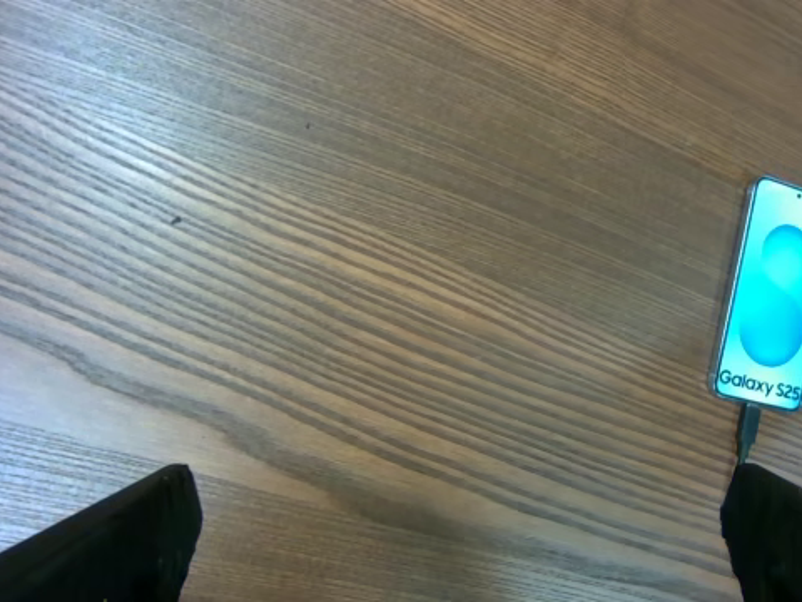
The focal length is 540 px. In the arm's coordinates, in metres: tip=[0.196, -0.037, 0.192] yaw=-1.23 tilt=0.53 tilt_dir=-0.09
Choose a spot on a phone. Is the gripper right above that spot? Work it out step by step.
Phone: at (792, 216)
Where the gripper would land: (373, 369)
Gap right in the picture ≈ 0.270 m
Gap up in the picture ≈ 0.098 m
Picture right, in the arm's axes = (cos(yaw), sin(yaw)) = (cos(-1.23), sin(-1.23)) = (0.334, -0.942)
Picture up, in the arm's axes = (-sin(yaw), cos(yaw)) = (0.942, 0.334)
Move = gap right · picture right + gap up · picture up = 0.270 · (0.334, -0.942) + 0.098 · (0.942, 0.334) = (0.182, -0.222) m
New position = tip + move = (0.196, -0.037) + (0.182, -0.222) = (0.378, -0.259) m
Length of the move = √(0.182² + (-0.222)²) = 0.287 m
Lined up (within 0.02 m)? 0.287 ≥ 0.02, so no
